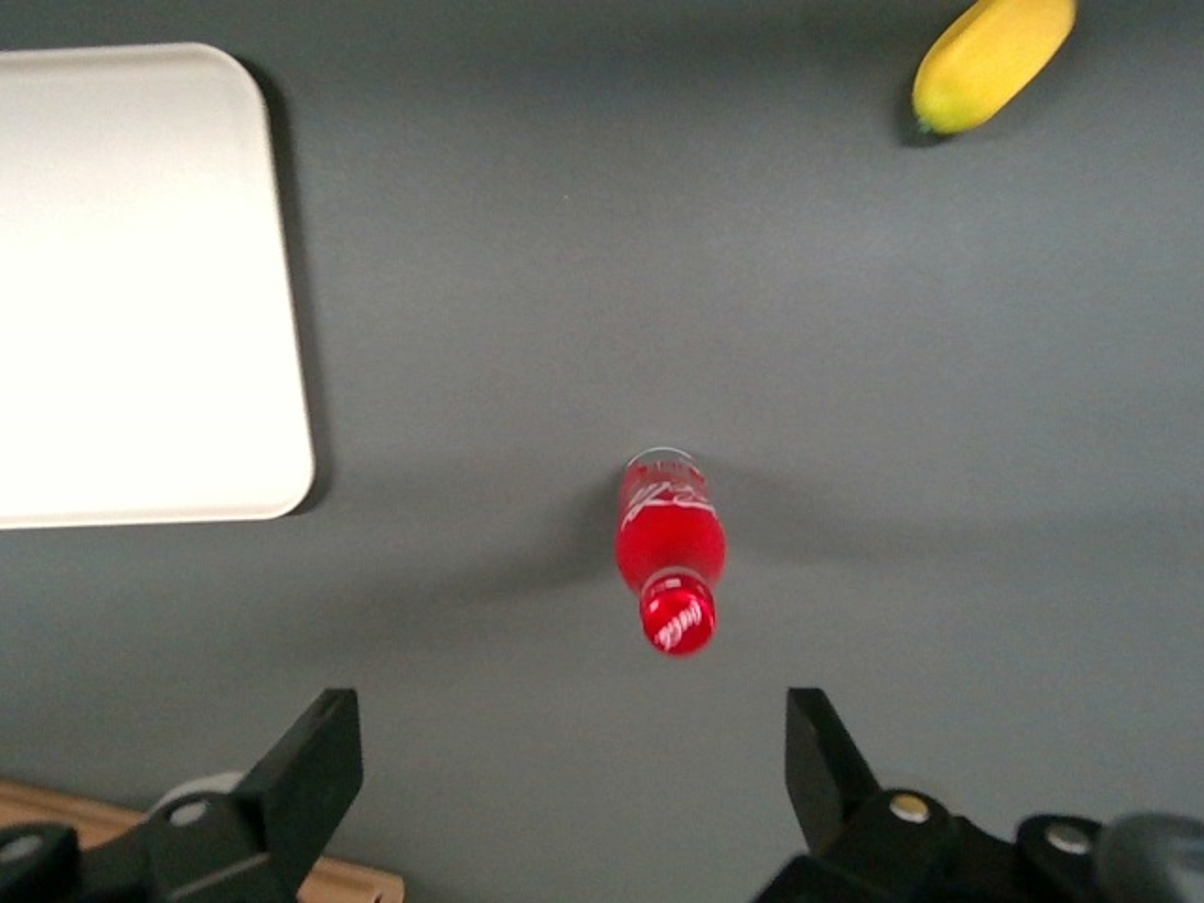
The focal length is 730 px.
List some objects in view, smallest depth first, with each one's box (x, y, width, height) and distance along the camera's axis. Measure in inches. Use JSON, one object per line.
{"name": "red soda bottle", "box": [615, 448, 111, 209], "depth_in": 11.8}
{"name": "yellow squash", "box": [912, 0, 164, 134], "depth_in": 13.0}
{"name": "white tray", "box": [0, 45, 314, 484], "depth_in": 16.4}

